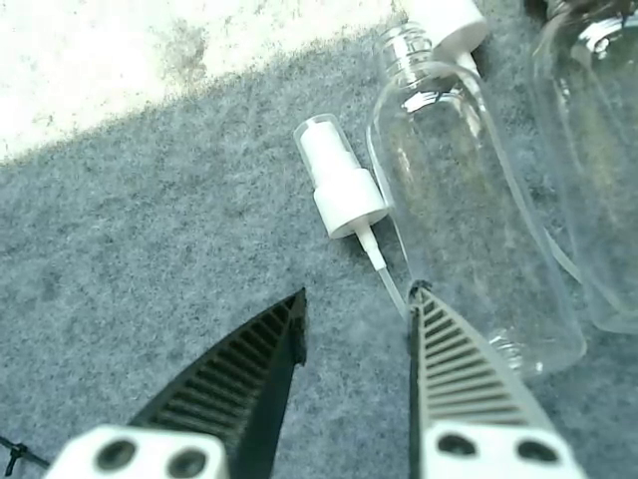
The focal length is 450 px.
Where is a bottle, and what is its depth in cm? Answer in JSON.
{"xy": [466, 225], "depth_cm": 16.0}
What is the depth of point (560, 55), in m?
0.15
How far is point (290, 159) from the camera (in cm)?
17.7
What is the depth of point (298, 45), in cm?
17.9
